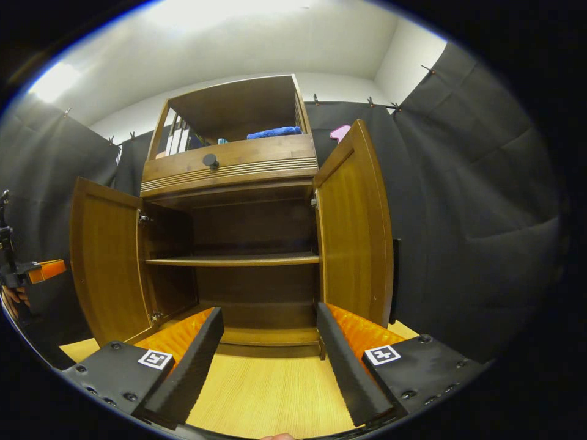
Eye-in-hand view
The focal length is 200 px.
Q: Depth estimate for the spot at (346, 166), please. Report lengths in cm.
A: Roughly 30.8 cm.
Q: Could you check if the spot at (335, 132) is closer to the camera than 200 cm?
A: Yep.
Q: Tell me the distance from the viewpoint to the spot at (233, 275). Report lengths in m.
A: Roughly 0.839 m.
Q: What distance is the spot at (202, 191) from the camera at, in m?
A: Roughly 0.522 m.
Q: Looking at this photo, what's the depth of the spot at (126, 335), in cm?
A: Roughly 30.6 cm.
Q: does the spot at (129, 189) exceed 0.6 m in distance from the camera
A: Yep.
